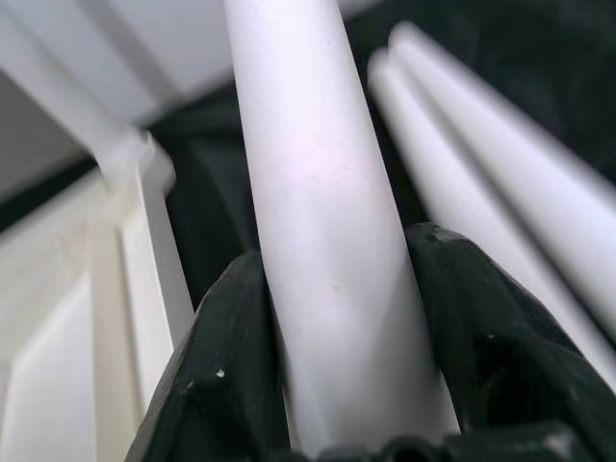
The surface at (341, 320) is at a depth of 2.9 inches.
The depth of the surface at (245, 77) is 3.9 inches.
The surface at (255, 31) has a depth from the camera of 3.9 inches.
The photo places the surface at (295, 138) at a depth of 3.4 inches.
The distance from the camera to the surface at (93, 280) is 8.5 inches.
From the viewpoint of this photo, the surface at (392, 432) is 2.7 inches away.
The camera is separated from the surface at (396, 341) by 2.8 inches.
